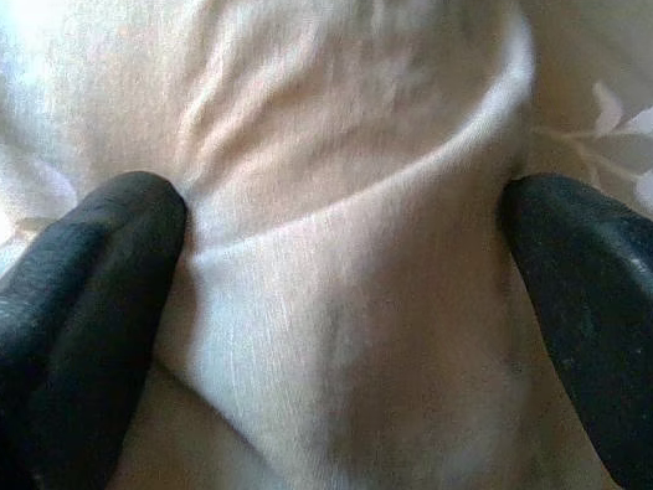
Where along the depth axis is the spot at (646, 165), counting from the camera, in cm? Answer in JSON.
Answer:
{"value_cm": 17.3}
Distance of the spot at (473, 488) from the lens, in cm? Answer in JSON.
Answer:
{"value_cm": 7.9}
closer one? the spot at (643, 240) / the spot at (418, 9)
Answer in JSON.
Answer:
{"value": "spot at (643, 240)"}
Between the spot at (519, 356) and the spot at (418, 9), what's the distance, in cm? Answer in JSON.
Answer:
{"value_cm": 6.8}
